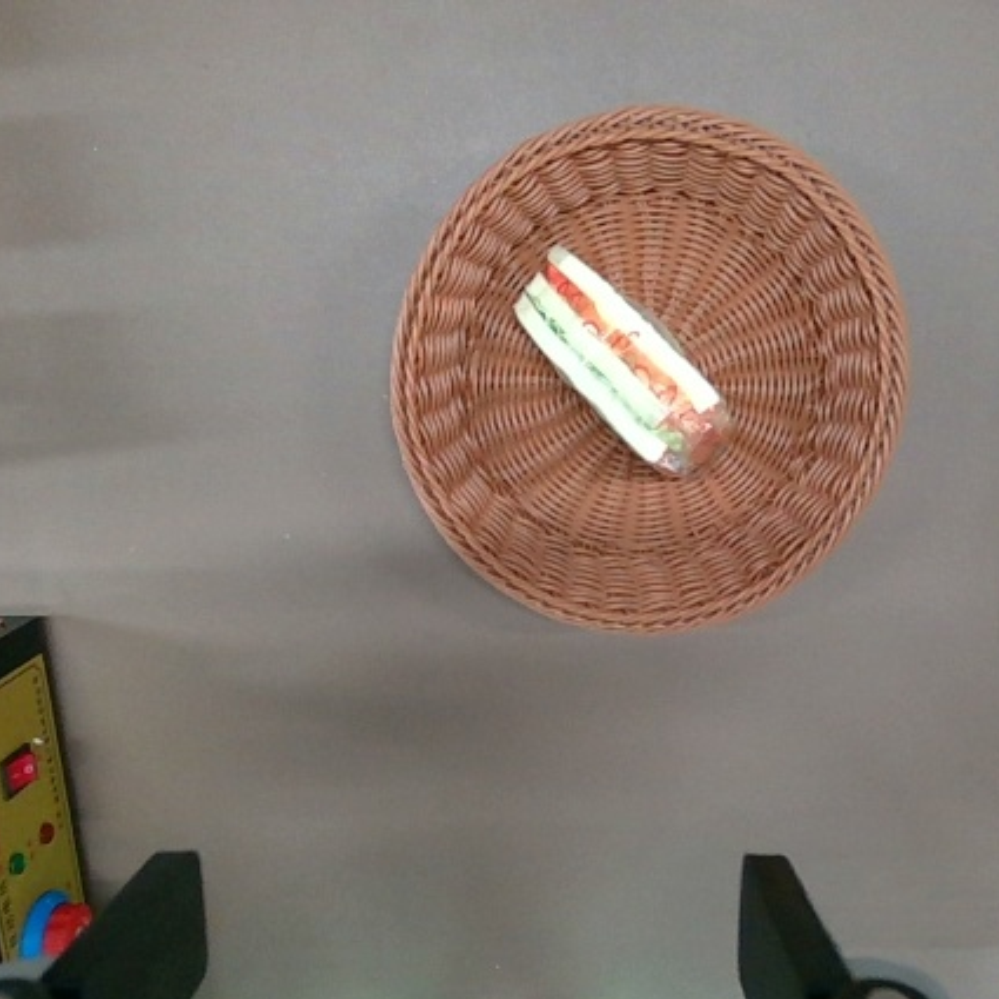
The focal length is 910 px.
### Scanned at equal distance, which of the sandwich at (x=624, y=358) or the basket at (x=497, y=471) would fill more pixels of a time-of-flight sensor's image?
The basket

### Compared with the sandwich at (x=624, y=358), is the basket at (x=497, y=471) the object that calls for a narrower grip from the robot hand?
No

